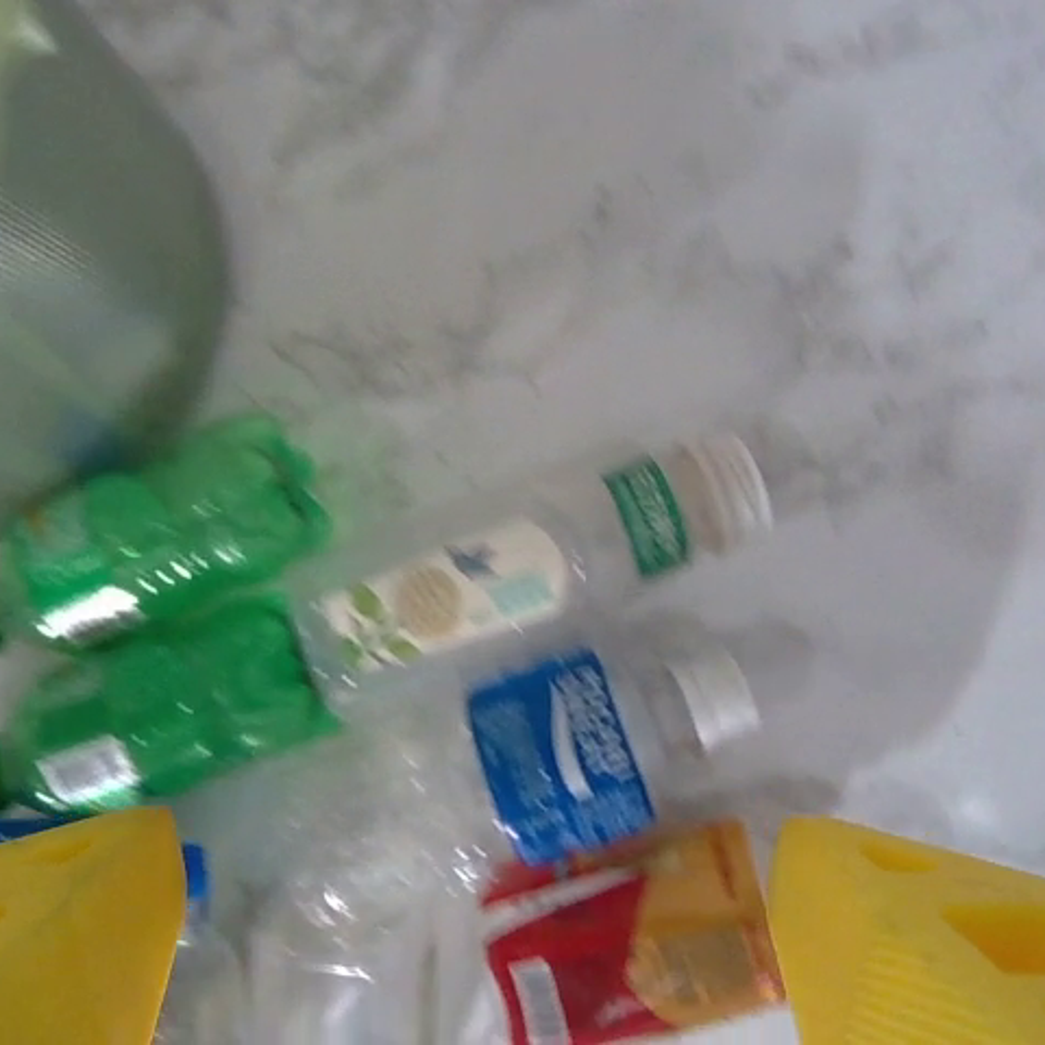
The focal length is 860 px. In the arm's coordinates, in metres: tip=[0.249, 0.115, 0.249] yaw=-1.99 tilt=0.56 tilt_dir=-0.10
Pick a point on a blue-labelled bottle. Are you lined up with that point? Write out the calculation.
Blue-labelled bottle: at (571, 752)
Spot straight below the gripper: (589, 699)
Gap right in the picture ≈ -0.005 m
Gap up in the picture ≈ -0.016 m
Picture right, in the arm's axes = (cos(yaw), sin(yaw)) = (cos(-1.99), sin(-1.99)) = (-0.407, -0.913)
Picture up, in the arm's axes = (-sin(yaw), cos(yaw)) = (0.913, -0.407)
Move = gap right × picture right + gap up × picture up = -0.005 × (-0.407, -0.913) + (-0.016) × (0.913, -0.407) = (-0.013, 0.011) m
Target = tip + move = (0.249, 0.115) + (-0.013, 0.011) = (0.236, 0.126) m
Length of the move = √((-0.013)² + 0.011²) = 0.017 m
Lined up (within 0.02 m)? 0.017 < 0.02, so yes
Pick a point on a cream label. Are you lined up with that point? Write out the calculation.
Cream label: at (506, 571)
Spot straight below the gripper: (589, 699)
Gap right in the picture ≈ -0.025 m
Gap up in the picture ≈ 0.039 m
Picture right, in the arm's axes = (cos(yaw), sin(yaw)) = (cos(-1.99), sin(-1.99)) = (-0.407, -0.913)
Picture up, in the arm's axes = (-sin(yaw), cos(yaw)) = (0.913, -0.407)
Move = gap right × picture right + gap up × picture up = -0.025 × (-0.407, -0.913) + 0.039 × (0.913, -0.407) = (0.046, 0.007) m
Target = tip + move = (0.249, 0.115) + (0.046, 0.007) = (0.295, 0.122) m
Length of the move = √(0.046² + 0.007²) = 0.047 m
Lined up (within 0.02 m)? 0.047 ≥ 0.02, so no
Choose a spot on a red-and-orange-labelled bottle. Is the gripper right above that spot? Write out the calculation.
Red-and-orange-labelled bottle: at (636, 959)
Spot straight below the gripper: (589, 699)
Gap right in the picture ≈ 0.013 m
Gap up in the picture ≈ -0.079 m
Picture right, in the arm's axes = (cos(yaw), sin(yaw)) = (cos(-1.99), sin(-1.99)) = (-0.407, -0.913)
Picture up, in the arm's axes = (-sin(yaw), cos(yaw)) = (0.913, -0.407)
Move = gap right × picture right + gap up × picture up = 0.013 × (-0.407, -0.913) + (-0.079) × (0.913, -0.407) = (-0.077, 0.020) m
Target = tip + move = (0.249, 0.115) + (-0.077, 0.020) = (0.172, 0.135) m
Length of the move = √((-0.077)² + 0.020²) = 0.080 m
Lined up (within 0.02 m)? 0.080 ≥ 0.02, so no
